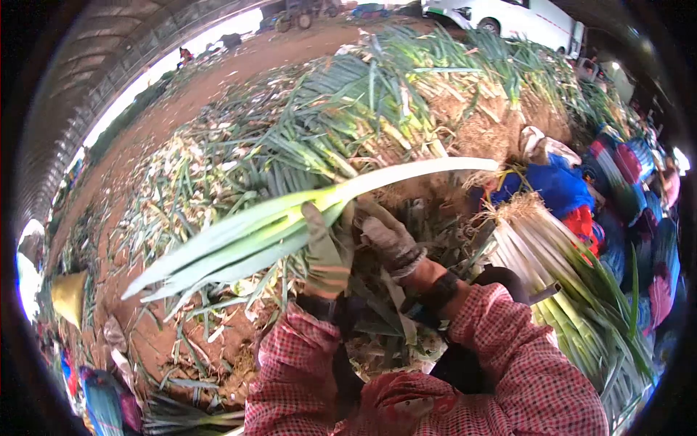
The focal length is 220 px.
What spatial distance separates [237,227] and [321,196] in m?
0.140

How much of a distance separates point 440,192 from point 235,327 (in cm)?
103.4

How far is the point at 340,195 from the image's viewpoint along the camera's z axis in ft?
1.110

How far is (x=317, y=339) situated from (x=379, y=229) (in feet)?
0.595

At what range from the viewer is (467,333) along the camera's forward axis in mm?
279

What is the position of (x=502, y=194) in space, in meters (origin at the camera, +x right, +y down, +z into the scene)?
(0.699, -0.145, 0.890)

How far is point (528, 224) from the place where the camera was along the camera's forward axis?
53.7 cm

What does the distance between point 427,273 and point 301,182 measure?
2.618 ft

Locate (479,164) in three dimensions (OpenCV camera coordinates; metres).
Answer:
(0.259, -0.128, 0.404)

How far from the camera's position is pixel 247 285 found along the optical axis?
2.652ft

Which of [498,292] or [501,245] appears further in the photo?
[501,245]

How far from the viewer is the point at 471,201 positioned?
0.920m

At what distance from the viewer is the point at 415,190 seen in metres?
0.921

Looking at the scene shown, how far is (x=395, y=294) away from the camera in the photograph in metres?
0.727

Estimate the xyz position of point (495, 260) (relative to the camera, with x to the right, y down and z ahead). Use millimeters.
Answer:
(439, 110, 594)

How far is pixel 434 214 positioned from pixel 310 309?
2.663 feet

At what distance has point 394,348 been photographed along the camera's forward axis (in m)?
0.637

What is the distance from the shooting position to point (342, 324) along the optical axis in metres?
0.682

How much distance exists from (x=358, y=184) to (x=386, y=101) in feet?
2.278
